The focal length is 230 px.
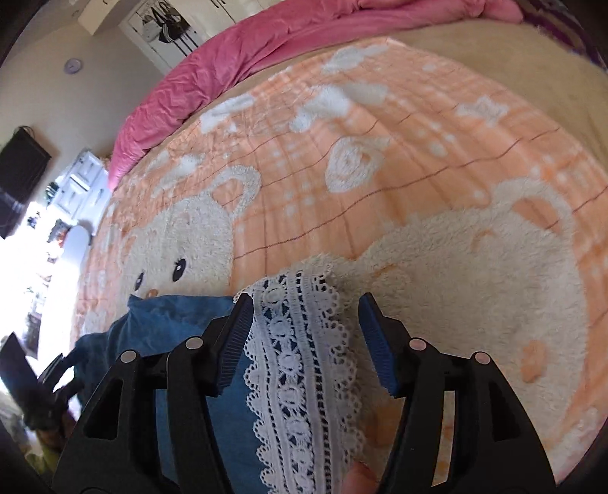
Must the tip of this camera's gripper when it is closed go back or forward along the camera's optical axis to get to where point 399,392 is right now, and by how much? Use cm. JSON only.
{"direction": "back", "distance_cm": 6.9}

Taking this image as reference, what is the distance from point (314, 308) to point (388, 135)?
0.16 m

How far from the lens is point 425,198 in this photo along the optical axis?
0.15 m

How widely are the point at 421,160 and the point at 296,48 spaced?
1.832 feet

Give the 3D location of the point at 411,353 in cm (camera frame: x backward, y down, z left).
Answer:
(-6.8, 3.8, -3.7)

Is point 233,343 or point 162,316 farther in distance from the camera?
point 162,316

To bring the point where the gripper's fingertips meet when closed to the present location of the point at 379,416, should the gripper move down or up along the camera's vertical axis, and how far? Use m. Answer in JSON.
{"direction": "down", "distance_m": 0.056}

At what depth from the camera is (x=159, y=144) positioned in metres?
0.70

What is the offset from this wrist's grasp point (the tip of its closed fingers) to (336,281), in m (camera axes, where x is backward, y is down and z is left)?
(-0.021, -0.011, -0.021)

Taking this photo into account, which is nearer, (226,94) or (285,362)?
(285,362)

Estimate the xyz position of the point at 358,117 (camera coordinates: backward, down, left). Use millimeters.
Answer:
(-218, -133, -58)

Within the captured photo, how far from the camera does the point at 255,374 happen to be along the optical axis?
11.5 cm

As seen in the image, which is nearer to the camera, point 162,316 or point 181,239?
point 162,316

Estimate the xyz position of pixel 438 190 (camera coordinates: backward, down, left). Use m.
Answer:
(-0.145, -0.038, -0.097)

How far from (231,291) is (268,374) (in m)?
0.10

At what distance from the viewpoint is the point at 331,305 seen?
117 mm

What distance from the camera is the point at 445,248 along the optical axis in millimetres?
126

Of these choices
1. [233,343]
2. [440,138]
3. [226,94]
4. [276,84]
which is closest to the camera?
[233,343]

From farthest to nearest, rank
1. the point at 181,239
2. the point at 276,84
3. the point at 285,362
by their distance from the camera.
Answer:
the point at 276,84, the point at 181,239, the point at 285,362

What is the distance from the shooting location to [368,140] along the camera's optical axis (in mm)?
195

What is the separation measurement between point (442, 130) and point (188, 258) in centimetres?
30.0

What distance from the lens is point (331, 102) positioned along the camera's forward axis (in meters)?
0.26

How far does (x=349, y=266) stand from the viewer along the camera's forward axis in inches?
5.99

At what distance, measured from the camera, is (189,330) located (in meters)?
0.18

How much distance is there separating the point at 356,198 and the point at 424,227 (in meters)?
0.06

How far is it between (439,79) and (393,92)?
0.238 ft

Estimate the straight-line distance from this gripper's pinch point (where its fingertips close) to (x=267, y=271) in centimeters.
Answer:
6.6
